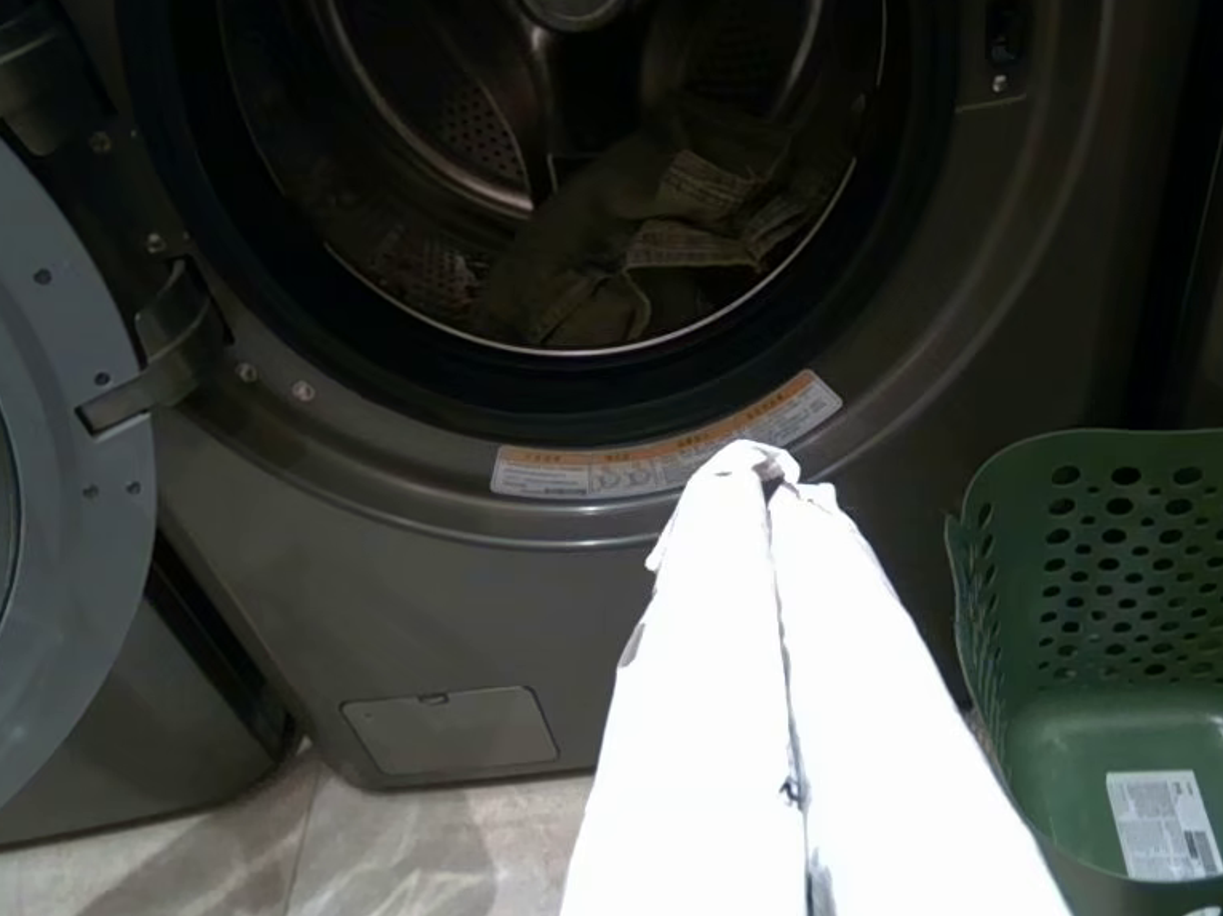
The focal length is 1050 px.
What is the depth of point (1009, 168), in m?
0.586
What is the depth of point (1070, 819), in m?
0.817
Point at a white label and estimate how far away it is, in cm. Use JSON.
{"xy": [1155, 798], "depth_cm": 81.7}
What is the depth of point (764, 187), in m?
0.712
